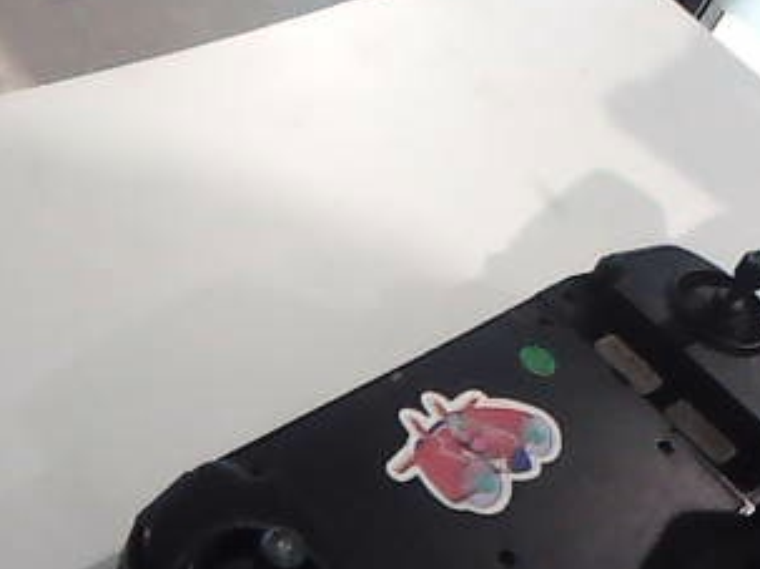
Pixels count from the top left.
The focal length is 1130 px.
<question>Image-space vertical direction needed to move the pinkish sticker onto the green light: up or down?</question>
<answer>Up.</answer>
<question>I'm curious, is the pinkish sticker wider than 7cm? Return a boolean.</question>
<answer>False</answer>
